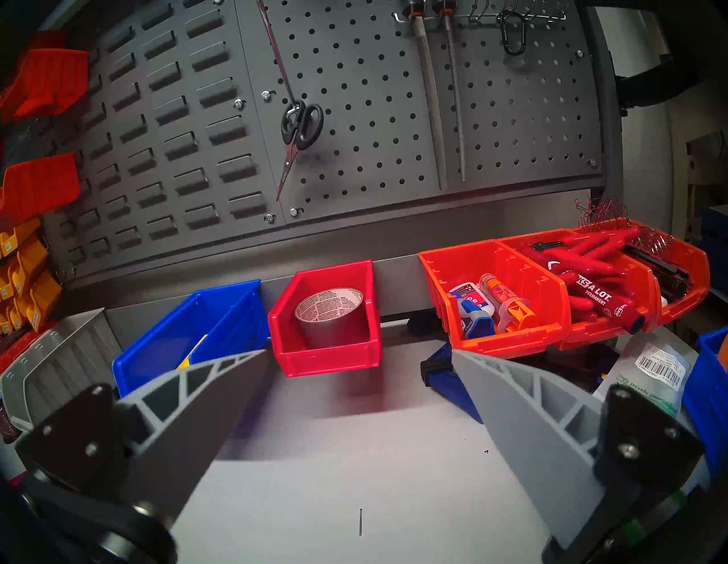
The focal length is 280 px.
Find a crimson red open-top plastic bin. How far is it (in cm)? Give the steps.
Pixel: (297, 359)
Opposite edges: (269, 327), (378, 312)
Span in the image = sqrt((378 - 269)**2 + (327 - 312)**2) = 110 px
Real span ~ 10.7 cm
Distance from the camera = focal length * real span / span in the image = 280 * 10.7 / 110 = 27.2 cm
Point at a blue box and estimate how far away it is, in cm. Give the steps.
Pixel: (228, 314)
Opposite edges: (113, 360), (263, 307)
Span in the image = sqrt((263 - 113)**2 + (360 - 307)**2) = 159 px
Real span ~ 18.1 cm
Distance from the camera = focal length * real span / span in the image = 280 * 18.1 / 159 = 31.9 cm
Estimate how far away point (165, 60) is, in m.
0.300
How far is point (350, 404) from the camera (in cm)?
34.9
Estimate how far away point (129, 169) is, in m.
0.355
